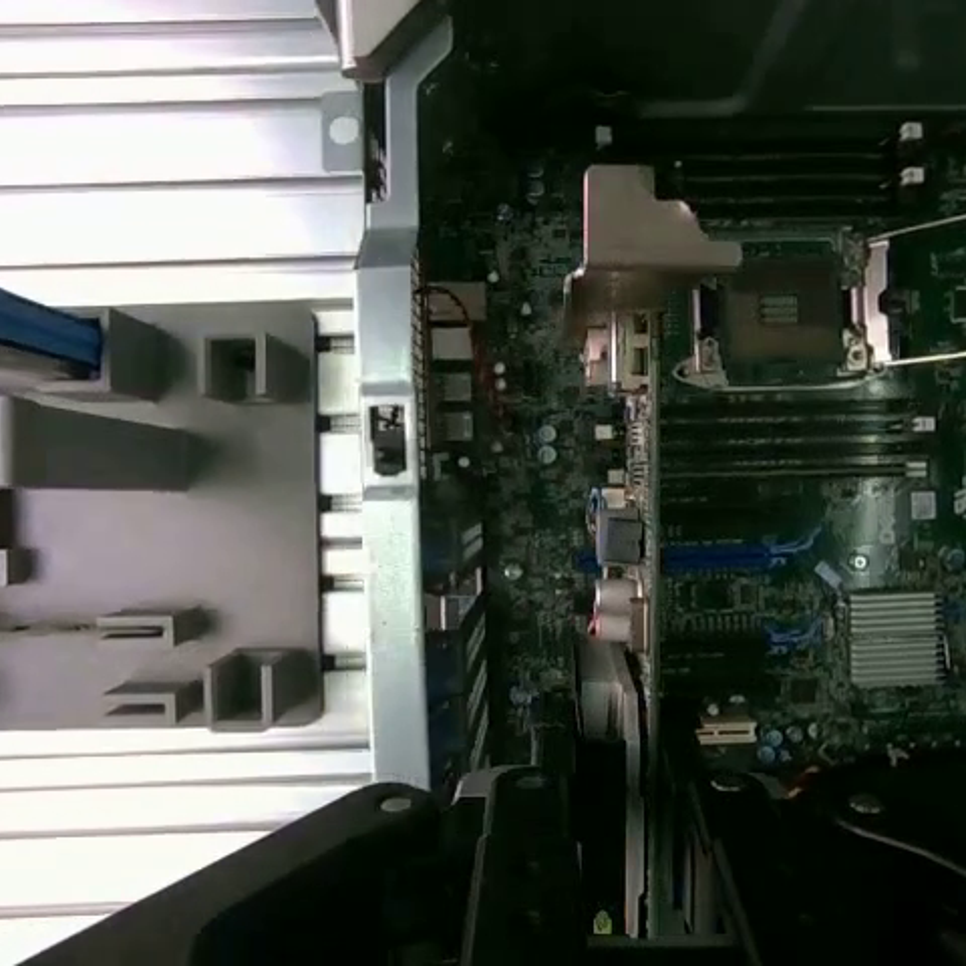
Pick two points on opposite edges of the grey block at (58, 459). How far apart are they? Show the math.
Real span ≈ 2.8 cm
Opposite edges: (58, 487), (59, 408)
Span in pixels = sqrt((59 - 58)^2 + (487 - 408)^2) = 79 px
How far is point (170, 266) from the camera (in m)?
0.394
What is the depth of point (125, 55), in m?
0.393
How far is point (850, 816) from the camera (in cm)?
10.2
